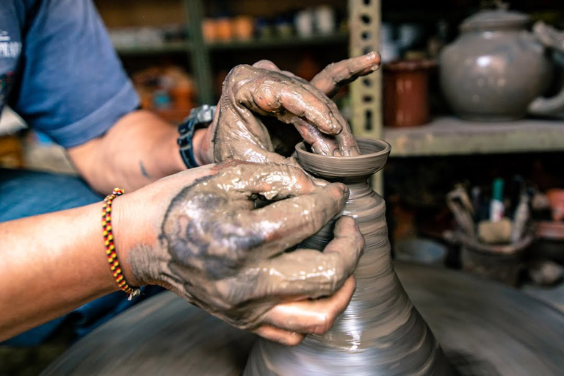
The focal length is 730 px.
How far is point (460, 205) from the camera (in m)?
0.919
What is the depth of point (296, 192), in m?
0.473
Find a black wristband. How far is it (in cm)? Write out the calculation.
Position in the image: (189, 130)
Opposite edges: (184, 164), (204, 104)
Size in the image = √((204 - 184)² + (164 - 104)²) = 63 px
Real size ≈ 5.4 cm
Distance from the camera = focal length × real size / size in the image = 730 × 5.4 / 63 = 62.6 cm
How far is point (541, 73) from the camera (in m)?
0.828
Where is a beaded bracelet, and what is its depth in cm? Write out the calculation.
Position in the image: (112, 247)
Opposite edges: (106, 197), (128, 299)
Size in the image = √((128 - 106)² + (299 - 197)²) = 104 px
Real size ≈ 7.0 cm
Distance from the camera = focal length × real size / size in the image = 730 × 7.0 / 104 = 49.1 cm
